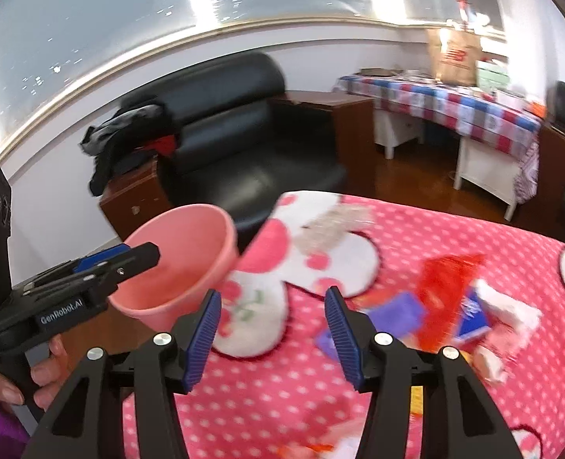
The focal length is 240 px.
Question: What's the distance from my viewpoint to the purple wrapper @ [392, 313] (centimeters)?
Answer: 16.0 centimetres

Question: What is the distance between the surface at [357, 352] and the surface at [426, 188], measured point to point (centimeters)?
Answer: 136.5 centimetres

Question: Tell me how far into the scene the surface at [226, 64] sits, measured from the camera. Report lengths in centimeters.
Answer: 95.4 centimetres

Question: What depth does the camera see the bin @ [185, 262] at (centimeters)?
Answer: 45.5 centimetres

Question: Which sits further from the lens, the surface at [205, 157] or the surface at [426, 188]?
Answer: the surface at [426, 188]

